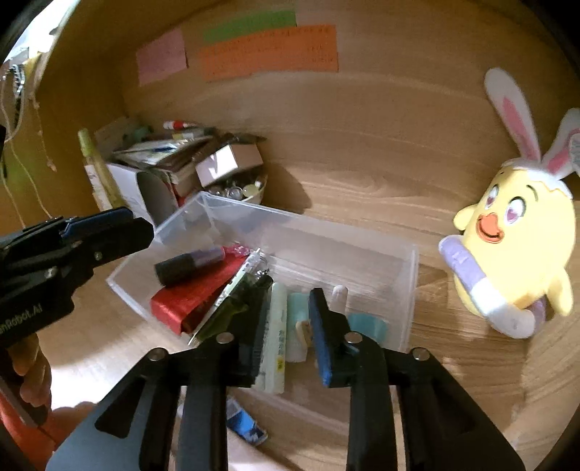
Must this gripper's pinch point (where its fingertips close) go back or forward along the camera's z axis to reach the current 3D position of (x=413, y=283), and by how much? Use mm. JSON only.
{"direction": "forward", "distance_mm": 22}

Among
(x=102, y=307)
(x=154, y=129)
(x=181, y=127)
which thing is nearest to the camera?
(x=102, y=307)

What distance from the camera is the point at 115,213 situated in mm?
125

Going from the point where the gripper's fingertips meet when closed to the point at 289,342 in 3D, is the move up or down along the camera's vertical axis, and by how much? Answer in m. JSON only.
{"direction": "down", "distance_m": 0.053}

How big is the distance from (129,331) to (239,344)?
9.11 inches

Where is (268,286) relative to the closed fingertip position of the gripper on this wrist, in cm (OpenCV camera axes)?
(-1.8, 0.8, 9.1)

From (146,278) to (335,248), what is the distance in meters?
0.206

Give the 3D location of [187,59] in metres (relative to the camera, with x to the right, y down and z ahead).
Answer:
(-0.157, -0.292, 0.245)

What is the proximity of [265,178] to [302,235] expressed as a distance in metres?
0.130

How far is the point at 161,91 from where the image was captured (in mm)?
300

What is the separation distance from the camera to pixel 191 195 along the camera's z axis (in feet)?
1.040

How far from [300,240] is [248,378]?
181 millimetres

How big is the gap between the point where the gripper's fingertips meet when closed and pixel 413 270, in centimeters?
10.8

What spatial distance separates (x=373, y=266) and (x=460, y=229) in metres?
0.153

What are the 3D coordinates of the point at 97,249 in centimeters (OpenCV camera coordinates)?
(-9.5, 0.4, 8.4)

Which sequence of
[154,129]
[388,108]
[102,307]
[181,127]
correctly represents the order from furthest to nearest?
[154,129] > [181,127] > [102,307] > [388,108]

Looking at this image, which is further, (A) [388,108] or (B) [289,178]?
(B) [289,178]

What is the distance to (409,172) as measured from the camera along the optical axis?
250 mm

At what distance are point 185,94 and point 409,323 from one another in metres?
0.429

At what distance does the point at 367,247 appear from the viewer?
20.3 cm

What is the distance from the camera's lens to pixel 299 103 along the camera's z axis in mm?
250

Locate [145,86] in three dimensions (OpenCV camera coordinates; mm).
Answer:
(-277, -307, 300)

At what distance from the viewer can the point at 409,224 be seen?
297 mm

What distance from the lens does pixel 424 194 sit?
0.258 metres

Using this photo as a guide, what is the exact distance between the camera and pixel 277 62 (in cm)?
21.9

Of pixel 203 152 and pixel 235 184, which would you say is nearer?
pixel 203 152

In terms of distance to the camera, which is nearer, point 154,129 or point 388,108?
point 388,108
